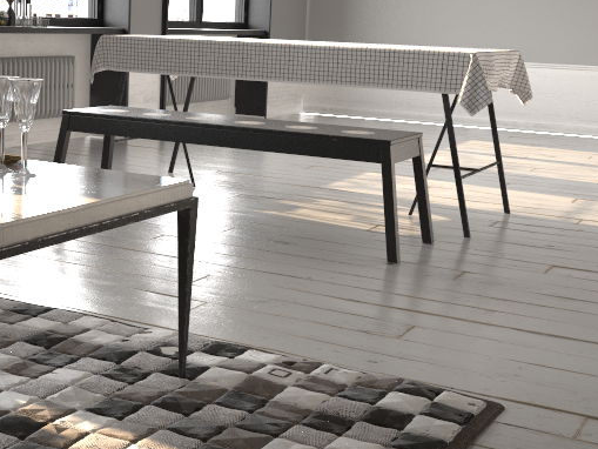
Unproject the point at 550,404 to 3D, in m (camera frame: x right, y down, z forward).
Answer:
(0.59, 0.43, 2.59)

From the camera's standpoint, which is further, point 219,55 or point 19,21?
point 19,21

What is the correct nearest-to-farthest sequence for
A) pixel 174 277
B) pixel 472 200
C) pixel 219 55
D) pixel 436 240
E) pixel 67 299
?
pixel 67 299, pixel 174 277, pixel 436 240, pixel 219 55, pixel 472 200

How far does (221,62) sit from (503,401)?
2.66 metres

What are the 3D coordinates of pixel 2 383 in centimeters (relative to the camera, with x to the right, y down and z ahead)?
(-70, 38, 242)

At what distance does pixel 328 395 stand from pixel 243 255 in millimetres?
1537

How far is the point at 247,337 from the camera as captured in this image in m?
2.94

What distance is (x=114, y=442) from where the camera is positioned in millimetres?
2111

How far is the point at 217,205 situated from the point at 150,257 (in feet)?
3.88

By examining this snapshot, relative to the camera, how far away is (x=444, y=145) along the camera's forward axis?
7.99 m

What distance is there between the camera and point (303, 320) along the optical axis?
3.16 metres

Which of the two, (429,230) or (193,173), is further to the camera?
(193,173)

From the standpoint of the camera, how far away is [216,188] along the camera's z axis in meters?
5.47

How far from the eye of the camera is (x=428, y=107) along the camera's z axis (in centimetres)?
977

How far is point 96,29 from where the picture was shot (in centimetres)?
695

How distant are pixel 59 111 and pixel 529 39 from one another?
14.5ft

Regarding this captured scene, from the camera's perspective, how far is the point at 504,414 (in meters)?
2.51

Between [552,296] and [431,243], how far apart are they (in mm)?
805

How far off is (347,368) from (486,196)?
308 centimetres

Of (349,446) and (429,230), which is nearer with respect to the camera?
(349,446)

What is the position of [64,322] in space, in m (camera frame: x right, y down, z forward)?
(-0.67, 0.28, 2.92)

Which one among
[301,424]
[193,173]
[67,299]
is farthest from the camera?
[193,173]

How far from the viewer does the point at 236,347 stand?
279cm
